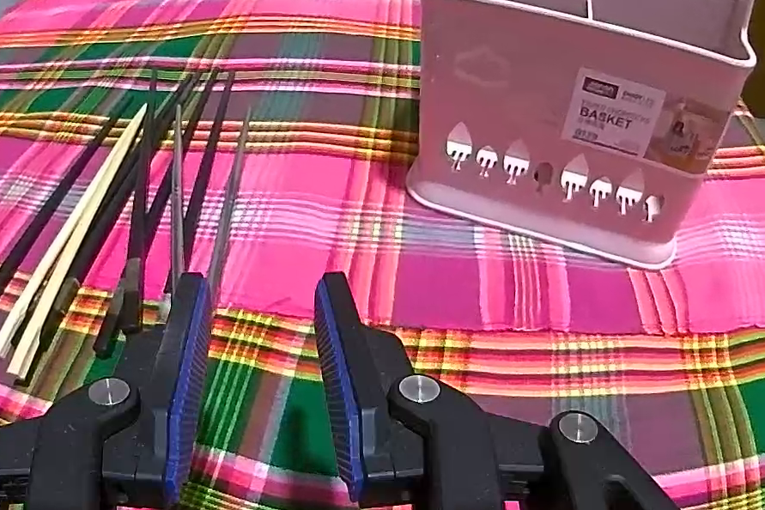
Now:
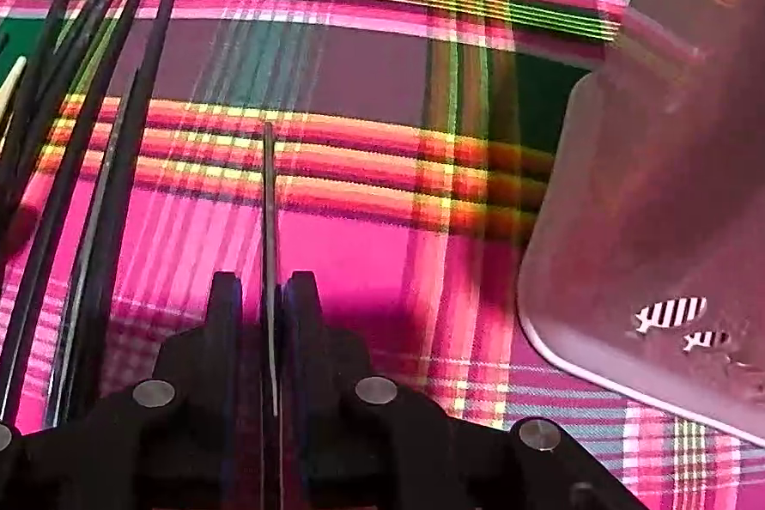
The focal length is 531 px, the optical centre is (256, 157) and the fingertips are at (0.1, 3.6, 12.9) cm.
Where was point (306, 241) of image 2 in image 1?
[299, 164]
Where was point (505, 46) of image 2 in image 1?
[405, 97]
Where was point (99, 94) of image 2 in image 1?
[195, 120]
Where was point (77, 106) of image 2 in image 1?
[184, 125]
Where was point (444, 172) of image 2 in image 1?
[369, 141]
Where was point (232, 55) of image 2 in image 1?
[265, 103]
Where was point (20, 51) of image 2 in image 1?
[142, 103]
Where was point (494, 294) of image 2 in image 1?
[395, 183]
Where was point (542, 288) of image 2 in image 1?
[416, 171]
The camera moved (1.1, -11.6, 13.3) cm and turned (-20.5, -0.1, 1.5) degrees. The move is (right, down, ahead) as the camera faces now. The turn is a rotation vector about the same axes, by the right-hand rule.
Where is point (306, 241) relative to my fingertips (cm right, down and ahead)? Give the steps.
Same point in image 1: (299, 164)
Lens distortion: small
Corrected for the turn = (299, 164) rotated by (20.5, 0.1, -1.5) degrees = (300, -35)
Disparity in y = -35 − 241 = -276 px
Pixels from centre = -35 − 157 = -192 px
Depth = (focal length × move down − pixels from centre × move ahead) ÷ disparity = (531 × (-11.6) − (-192) × 13.3) ÷ (-276) = (-6159.6 − (-2553.6)) ÷ (-276) = -3606 ÷ (-276) = 13.1 cm
Right of the camera = (x − centre x) × depth ÷ focal length = (306 − 256) × 13.1 ÷ 531 = 1.2 cm
Down from the camera = (y − centre y) × depth ÷ focal length = (241 − 157) × 13.1 ÷ 531 = 2.1 cm
Offset = (right, down, depth) − fingertips = (1.2, 2.1, 13.1) − (0.1, 3.6, 12.9) = (1.1, -1.5, 0.2) cm
Between the fingers? maybe
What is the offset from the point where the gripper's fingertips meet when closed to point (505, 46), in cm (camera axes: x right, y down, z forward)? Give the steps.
Same point in image 1: (405, 97)
Lens distortion: large, but it has little effect on this depth
Corrected for the turn = (405, 97) rotated by (20.5, 0.1, -1.5) degrees = (419, -118)
Disparity in y = -118 − 46 = -164 px
Pixels from centre = -118 − 157 = -275 px
Depth = (focal length × move down − pixels from centre × move ahead) ÷ disparity = (531 × (-11.6) − (-275) × 13.3) ÷ (-164) = (-6159.6 − (-3657.5)) ÷ (-164) = -2502.1 ÷ (-164) = 15.3 cm
Right of the camera ≈ 8.0 cm
Down from the camera ≈ -3.5 cm
Offset = (right, down, depth) − fingertips = (8.0, -3.5, 15.3) − (0.1, 3.6, 12.9) = (7.9, -7.1, 2.4) cm
Between the fingers? no
